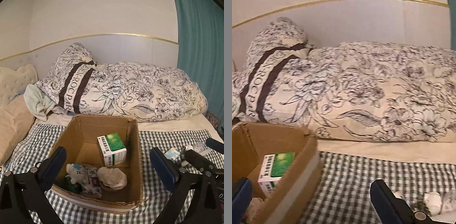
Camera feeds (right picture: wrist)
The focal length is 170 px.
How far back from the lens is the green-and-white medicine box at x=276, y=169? 33.0 centimeters
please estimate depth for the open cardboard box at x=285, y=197 22.8 centimeters
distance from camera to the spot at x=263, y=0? 112.0 centimeters
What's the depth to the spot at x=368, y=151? 50.2 centimeters
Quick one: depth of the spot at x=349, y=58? 65.8 centimeters
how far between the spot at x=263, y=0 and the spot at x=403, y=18 111.0 centimeters
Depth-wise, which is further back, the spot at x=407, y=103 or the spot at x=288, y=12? the spot at x=288, y=12
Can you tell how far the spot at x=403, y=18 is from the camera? 97.7 centimeters
